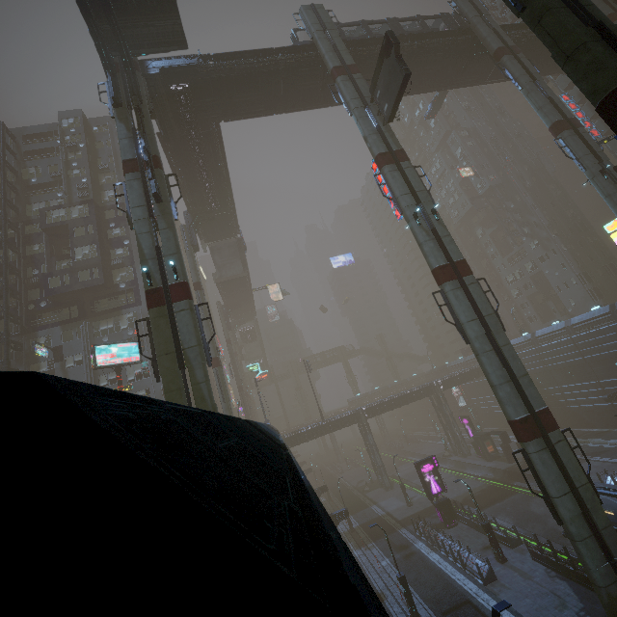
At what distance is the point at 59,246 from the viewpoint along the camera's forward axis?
1524 inches

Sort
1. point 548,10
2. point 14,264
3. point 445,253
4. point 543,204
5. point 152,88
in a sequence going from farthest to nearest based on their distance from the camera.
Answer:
point 543,204 > point 14,264 > point 152,88 > point 445,253 > point 548,10

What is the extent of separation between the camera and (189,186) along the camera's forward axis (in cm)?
3494

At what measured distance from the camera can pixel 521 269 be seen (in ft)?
200

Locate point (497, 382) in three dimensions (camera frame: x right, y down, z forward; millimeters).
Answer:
(9911, 3859, 16141)

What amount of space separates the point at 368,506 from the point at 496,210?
6019 cm

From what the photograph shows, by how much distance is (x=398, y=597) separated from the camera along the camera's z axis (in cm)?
2205

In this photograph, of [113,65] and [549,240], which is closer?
[113,65]

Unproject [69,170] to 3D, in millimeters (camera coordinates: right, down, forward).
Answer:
(-30478, -17671, 39406)

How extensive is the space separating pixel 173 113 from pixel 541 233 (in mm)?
60756

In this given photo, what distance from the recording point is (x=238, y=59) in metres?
25.5

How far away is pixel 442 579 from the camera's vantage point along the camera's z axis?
22281 mm

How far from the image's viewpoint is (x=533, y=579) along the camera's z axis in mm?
19328

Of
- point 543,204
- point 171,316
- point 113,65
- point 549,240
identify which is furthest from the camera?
point 543,204

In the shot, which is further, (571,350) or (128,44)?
(571,350)

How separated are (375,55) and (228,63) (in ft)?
44.0

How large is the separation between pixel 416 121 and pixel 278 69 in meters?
62.6

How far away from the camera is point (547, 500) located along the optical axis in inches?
575

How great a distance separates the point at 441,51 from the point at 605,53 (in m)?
27.5

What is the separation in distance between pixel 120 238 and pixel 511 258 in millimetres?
69958

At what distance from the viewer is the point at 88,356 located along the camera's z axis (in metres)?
32.7

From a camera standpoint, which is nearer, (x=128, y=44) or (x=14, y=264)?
(x=128, y=44)

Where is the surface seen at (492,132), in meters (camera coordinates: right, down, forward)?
(37.13, -35.57, 62.38)
